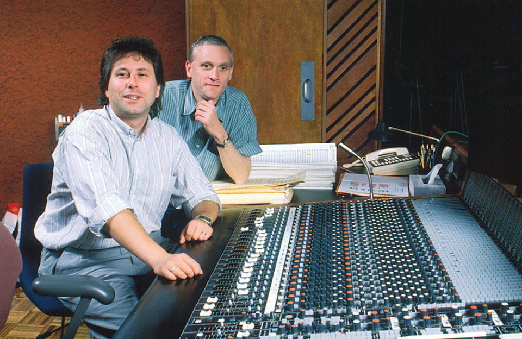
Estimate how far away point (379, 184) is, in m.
1.774
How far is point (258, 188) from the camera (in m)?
1.620
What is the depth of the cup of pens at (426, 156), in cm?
220.7
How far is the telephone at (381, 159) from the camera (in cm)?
202.1
